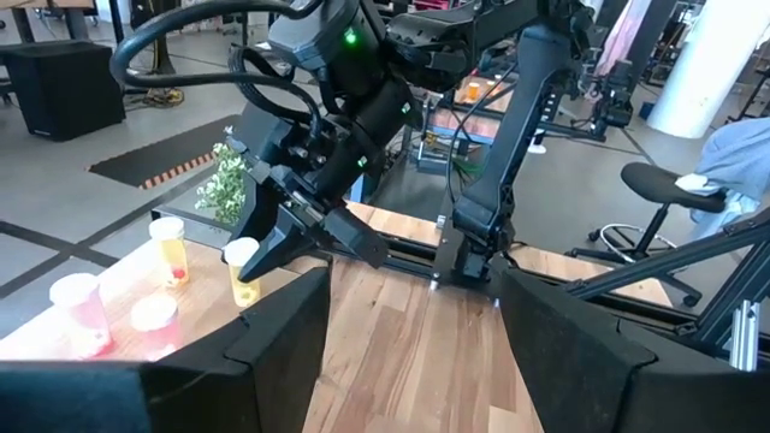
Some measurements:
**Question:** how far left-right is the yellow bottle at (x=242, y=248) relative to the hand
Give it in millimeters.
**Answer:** 133 mm to the left.

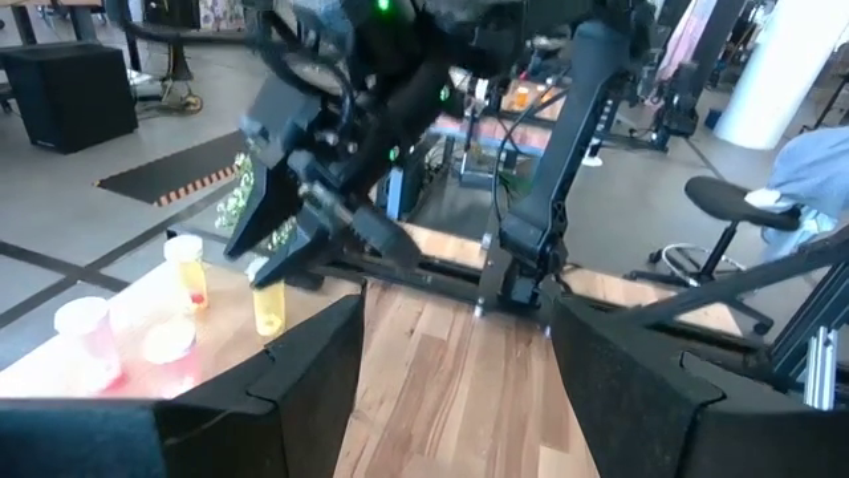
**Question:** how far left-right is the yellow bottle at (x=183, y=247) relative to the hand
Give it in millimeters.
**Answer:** 205 mm to the left.

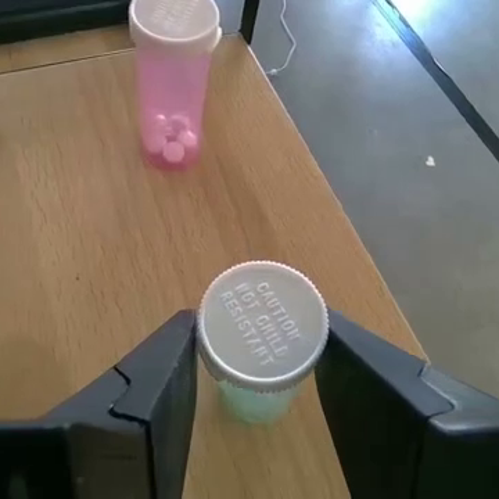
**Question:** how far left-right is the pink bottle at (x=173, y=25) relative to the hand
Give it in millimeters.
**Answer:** 23 mm to the left.

